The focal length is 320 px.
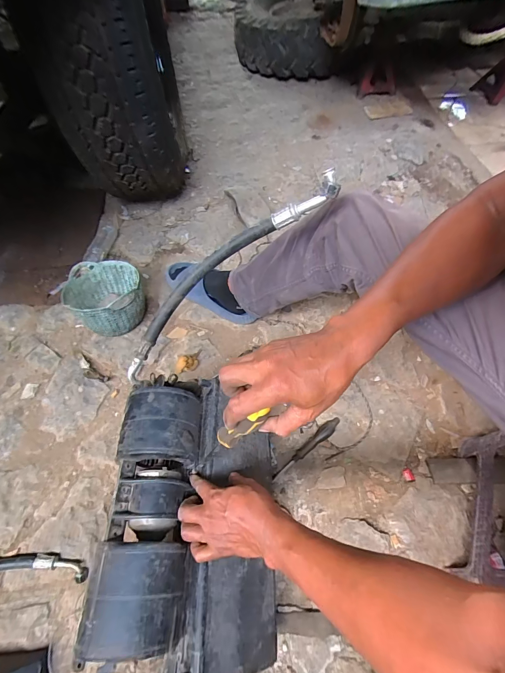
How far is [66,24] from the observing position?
578 millimetres

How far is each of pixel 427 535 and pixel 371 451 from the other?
0.168 m

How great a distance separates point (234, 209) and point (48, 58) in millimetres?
619

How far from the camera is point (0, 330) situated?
0.868 m

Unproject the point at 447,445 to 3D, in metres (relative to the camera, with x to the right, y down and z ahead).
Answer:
(0.425, 0.238, 0.705)

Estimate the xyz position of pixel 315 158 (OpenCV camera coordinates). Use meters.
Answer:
(0.244, -0.688, 1.232)

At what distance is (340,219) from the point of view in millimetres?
492

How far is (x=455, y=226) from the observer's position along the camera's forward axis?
337 mm

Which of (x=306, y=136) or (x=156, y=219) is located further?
(x=306, y=136)

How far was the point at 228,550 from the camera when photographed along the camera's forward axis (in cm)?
41.1

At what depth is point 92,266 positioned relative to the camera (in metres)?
0.842

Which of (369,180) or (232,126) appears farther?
(232,126)

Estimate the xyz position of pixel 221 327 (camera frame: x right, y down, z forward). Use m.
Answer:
(-0.086, -0.026, 0.891)

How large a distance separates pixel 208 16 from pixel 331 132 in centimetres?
130.3

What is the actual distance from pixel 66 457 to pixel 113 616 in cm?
43.6

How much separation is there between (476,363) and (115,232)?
1.027 meters

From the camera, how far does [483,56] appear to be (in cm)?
150.1

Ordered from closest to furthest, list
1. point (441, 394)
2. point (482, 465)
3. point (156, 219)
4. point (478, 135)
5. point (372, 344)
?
1. point (372, 344)
2. point (482, 465)
3. point (441, 394)
4. point (156, 219)
5. point (478, 135)

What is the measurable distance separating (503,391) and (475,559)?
35.0cm

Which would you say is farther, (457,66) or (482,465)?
(457,66)

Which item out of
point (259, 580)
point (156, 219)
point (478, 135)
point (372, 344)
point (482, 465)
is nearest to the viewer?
point (372, 344)

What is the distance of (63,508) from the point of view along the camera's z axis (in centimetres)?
65.1

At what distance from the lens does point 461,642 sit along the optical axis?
21.0cm
